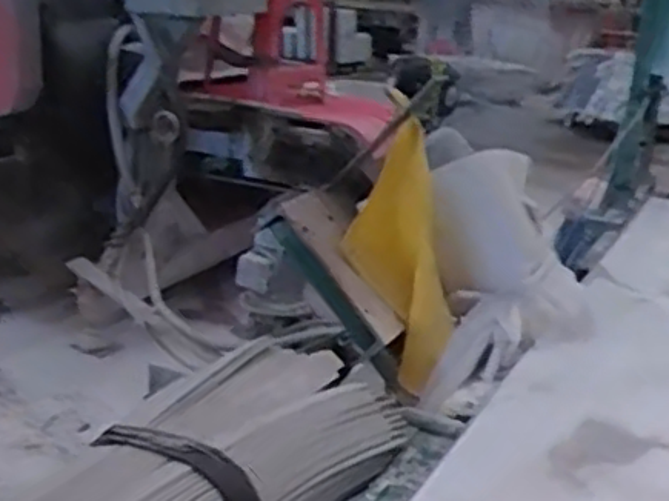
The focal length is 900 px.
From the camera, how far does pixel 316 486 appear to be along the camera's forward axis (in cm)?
119.2

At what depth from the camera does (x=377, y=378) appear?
5.169ft

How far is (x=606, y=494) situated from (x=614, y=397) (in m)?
0.27

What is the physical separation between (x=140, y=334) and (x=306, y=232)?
1.47m

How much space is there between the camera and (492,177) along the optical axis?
1.56 metres

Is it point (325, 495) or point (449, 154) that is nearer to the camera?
point (325, 495)

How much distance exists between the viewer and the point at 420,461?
1.29 m

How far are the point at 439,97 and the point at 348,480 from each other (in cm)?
129.9

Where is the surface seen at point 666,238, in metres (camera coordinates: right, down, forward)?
(0.801, -0.028, 2.142)

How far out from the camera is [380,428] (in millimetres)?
1301

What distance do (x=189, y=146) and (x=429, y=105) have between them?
2.827 ft

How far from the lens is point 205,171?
293.9cm

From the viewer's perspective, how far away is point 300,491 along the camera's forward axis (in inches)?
46.36

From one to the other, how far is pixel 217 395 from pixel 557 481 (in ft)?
1.61

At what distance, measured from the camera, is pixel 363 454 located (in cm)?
124.3

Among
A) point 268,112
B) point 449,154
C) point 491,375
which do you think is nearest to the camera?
point 491,375

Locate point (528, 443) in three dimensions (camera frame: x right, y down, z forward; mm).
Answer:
(265, 264, 1221)

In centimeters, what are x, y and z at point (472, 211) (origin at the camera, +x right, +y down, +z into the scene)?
(23.6, -6.7, 152.3)

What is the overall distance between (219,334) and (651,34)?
4.881 feet

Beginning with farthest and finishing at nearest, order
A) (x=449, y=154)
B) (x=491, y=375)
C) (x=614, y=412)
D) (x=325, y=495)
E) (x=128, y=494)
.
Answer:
(x=449, y=154)
(x=491, y=375)
(x=614, y=412)
(x=325, y=495)
(x=128, y=494)

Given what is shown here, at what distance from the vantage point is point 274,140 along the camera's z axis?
2.82 meters

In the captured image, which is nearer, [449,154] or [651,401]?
[651,401]
